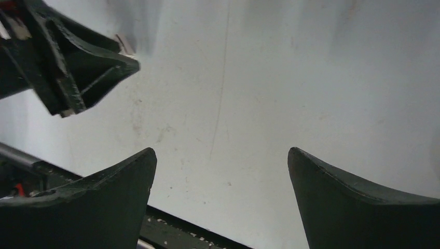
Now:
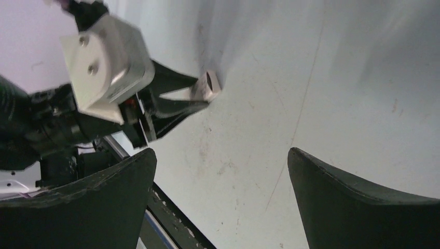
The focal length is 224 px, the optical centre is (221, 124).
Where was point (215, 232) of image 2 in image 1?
[165, 199]
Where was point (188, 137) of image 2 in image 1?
[116, 115]
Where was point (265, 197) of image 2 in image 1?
[208, 147]
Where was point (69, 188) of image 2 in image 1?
on the gripper
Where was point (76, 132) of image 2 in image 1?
out of view
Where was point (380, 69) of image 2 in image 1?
[278, 16]
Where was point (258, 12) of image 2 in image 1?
out of view
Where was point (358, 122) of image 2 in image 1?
[270, 61]
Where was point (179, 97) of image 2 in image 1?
hidden
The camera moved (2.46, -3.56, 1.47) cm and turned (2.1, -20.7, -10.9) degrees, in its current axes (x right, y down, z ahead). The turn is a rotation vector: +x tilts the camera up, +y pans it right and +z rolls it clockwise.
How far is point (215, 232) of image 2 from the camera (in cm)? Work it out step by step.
Same point in image 1: (165, 199)
Lens distortion: small
Without the rotation = (165, 199) rotated by (-2.1, 20.7, 10.9) degrees = (233, 201)
Disparity in y = 201 - 232 = -31 px
Pixels from centre = 201 - 124 = 77 px
Depth = (focal length * move down - pixels from centre * move ahead) / disparity = (224 * (-3.56) - 77 * 1.47) / (-31) = (-797.44 - 113.19) / (-31) = -910.63 / (-31) = 29.4 cm
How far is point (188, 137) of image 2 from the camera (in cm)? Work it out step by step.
Same point in image 1: (116, 115)
Lens distortion: small
Without the rotation = (116, 115) rotated by (-2.1, 20.7, 10.9) degrees = (206, 113)
Disparity in y = 113 - 137 = -24 px
Pixels from centre = 113 - 124 = -11 px
Depth = (focal length * move down - pixels from centre * move ahead) / disparity = (224 * (-3.56) - (-11) * 1.47) / (-24) = (-797.44 - (-16.17)) / (-24) = -781.27 / (-24) = 32.6 cm
